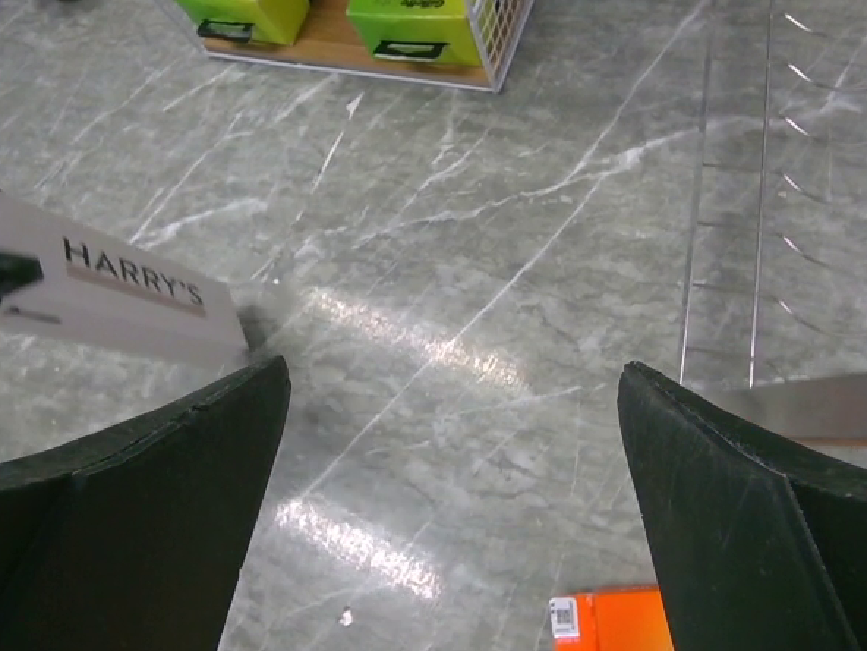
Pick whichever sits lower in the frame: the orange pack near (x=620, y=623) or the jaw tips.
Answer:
the orange pack near (x=620, y=623)
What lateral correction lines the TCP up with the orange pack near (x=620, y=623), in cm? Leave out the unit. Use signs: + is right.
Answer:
8.6
